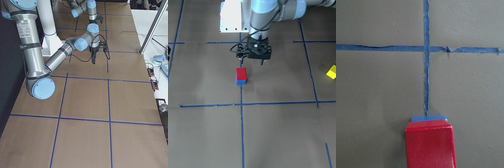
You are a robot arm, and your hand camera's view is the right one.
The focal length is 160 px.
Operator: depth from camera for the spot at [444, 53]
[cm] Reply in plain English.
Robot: From the lens, the spot at [444, 53] is about 29.3 cm away.
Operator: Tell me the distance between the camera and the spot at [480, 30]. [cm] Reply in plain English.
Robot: Seen from the camera, the spot at [480, 30] lies at a depth of 30.1 cm.
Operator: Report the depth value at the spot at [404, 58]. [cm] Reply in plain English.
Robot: The estimated depth of the spot at [404, 58] from the camera is 28.8 cm.
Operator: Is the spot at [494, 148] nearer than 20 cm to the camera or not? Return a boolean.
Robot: False
